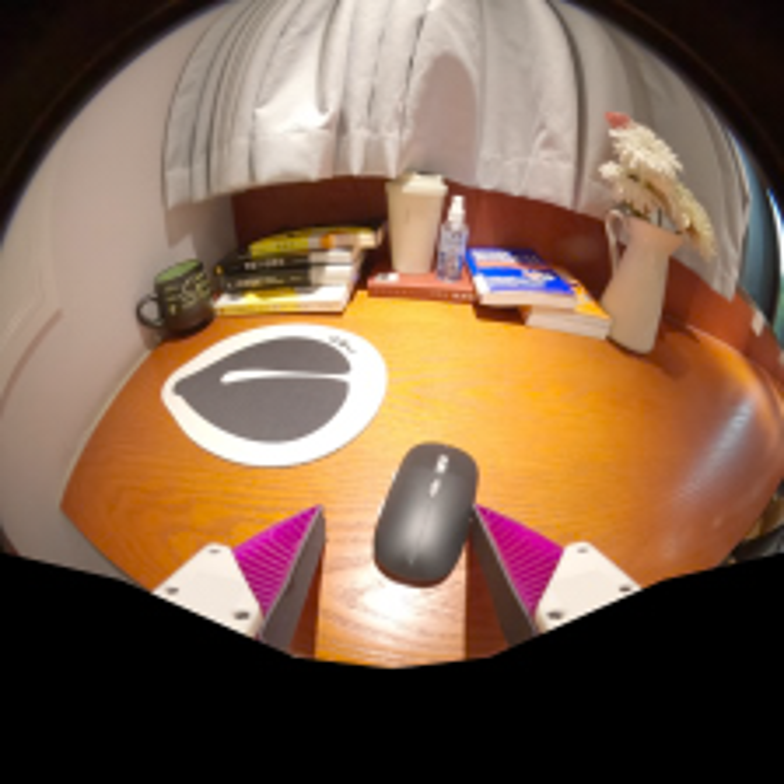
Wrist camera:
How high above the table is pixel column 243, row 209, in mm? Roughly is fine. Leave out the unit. 137
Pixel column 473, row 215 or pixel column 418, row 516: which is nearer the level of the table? pixel column 418, row 516
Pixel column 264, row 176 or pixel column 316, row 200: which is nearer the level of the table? pixel column 316, row 200
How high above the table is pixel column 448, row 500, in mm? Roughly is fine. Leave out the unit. 43
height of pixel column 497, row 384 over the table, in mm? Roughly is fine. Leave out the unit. 0
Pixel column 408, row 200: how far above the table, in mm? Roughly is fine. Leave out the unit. 148
